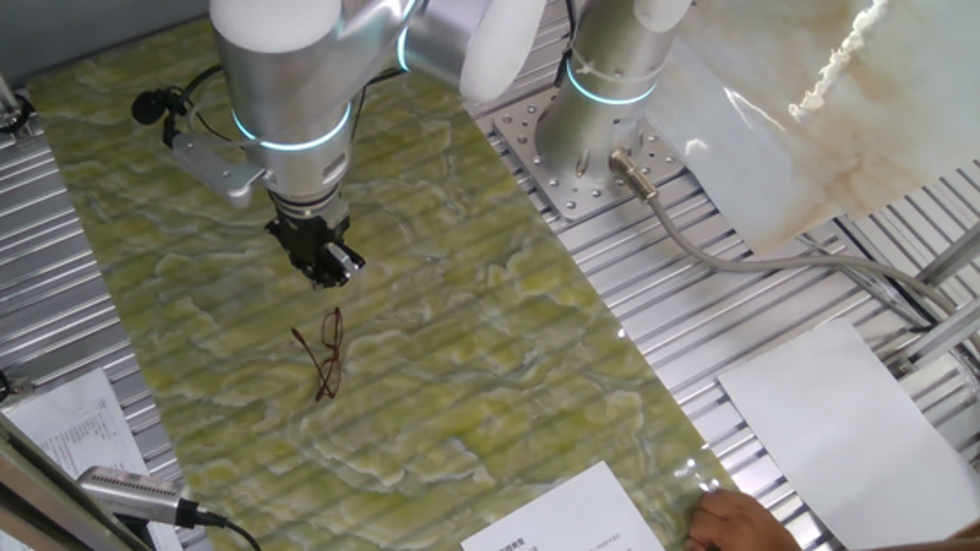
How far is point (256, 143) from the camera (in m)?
0.700
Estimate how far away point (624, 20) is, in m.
0.974
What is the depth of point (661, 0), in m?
0.928
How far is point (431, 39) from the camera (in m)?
0.644
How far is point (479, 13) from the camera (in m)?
0.625
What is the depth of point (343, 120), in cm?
70.3
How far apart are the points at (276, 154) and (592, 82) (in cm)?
54.3
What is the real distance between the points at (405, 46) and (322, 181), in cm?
14.6
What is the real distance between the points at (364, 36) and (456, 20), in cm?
7.2
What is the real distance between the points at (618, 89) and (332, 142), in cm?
51.1
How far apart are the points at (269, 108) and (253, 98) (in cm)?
1.5
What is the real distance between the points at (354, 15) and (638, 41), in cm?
50.6
